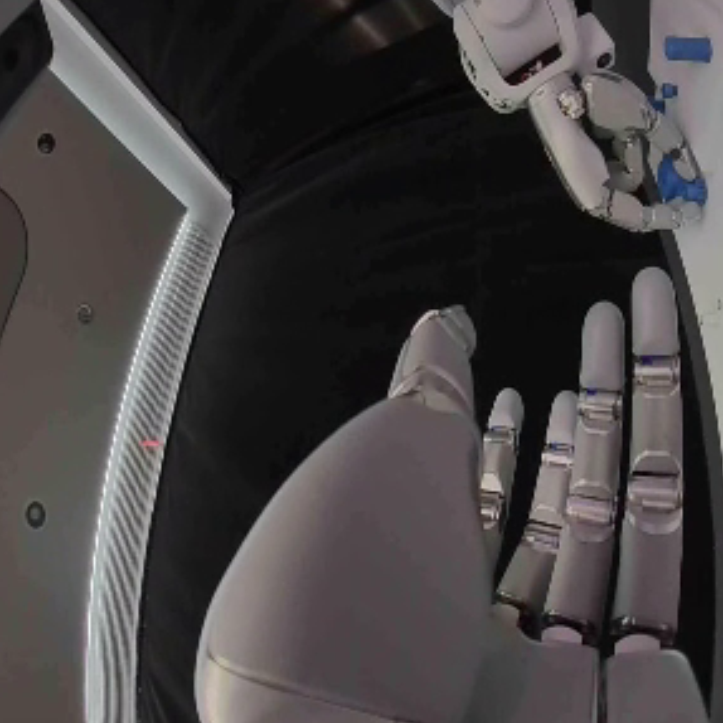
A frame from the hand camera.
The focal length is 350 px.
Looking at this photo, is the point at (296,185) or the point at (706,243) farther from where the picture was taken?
It's the point at (296,185).
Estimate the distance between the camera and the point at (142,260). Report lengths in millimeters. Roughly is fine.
Its depth is about 1199 mm.
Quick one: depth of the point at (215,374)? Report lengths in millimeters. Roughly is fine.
Estimated at 1117 mm.
